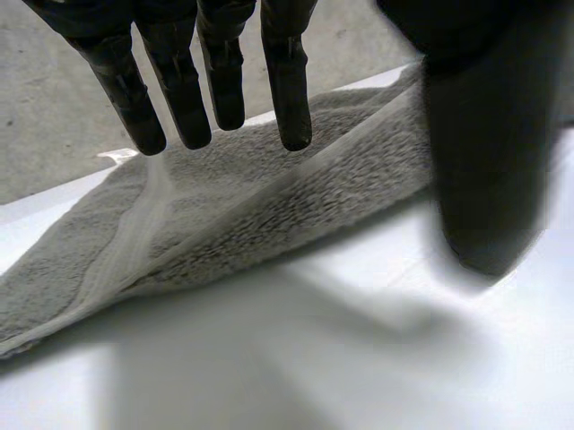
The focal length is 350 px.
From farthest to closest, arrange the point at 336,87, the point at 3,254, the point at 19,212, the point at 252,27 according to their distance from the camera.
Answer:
the point at 336,87
the point at 252,27
the point at 19,212
the point at 3,254

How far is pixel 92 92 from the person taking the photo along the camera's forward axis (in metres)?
0.53

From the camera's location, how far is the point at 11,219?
430 millimetres

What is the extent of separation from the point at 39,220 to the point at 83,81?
0.23m

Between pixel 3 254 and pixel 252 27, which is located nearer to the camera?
pixel 3 254

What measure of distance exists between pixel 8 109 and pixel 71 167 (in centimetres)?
10.3

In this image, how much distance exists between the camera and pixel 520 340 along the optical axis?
15.5 cm

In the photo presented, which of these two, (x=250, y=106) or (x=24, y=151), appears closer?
(x=24, y=151)

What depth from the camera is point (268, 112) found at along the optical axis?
0.70 m

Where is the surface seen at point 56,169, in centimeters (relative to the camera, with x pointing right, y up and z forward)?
(-34.7, 7.2, 52.2)

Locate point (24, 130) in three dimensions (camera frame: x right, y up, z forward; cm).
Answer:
(-37.0, 12.4, 49.1)

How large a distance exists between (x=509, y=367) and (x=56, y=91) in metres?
0.60

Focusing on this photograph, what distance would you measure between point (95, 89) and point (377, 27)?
61.9cm

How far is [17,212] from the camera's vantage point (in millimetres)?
451

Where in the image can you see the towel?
[269,215]

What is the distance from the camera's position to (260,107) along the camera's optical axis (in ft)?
2.25

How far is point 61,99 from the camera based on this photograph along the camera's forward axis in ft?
1.66

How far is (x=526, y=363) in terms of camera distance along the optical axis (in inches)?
5.77
